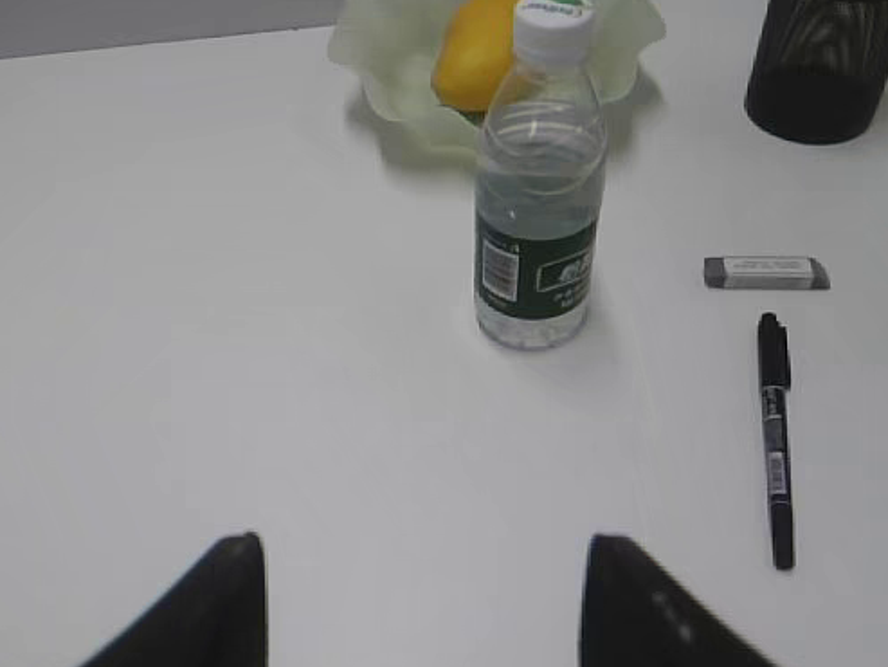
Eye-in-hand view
Query: Shift the hand to face the bottle at pixel x=543, y=130: how much over and up or down?
Result: Right by 5.3 cm, up by 3.4 cm
Query: Checking: how far is the bottle at pixel x=543, y=130 from my camera right now?
Result: 36.5 cm
